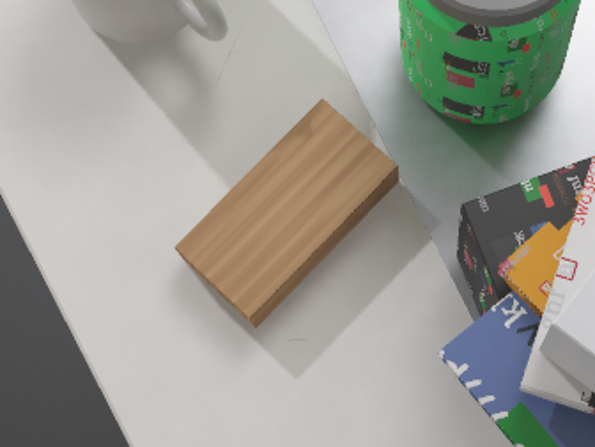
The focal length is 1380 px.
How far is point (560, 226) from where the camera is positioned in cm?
54.4

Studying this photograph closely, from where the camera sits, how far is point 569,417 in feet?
1.758

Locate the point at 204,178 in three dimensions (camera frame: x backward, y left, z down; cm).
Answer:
(-68.6, 4.6, -2.2)

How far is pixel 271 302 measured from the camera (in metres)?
0.651

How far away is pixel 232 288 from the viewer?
2.112 feet

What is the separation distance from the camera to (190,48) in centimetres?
70.3

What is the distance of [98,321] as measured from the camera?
2.205 feet

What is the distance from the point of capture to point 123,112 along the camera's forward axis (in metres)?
0.698

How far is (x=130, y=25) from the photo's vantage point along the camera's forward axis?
685mm

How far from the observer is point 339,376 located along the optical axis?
0.655 m
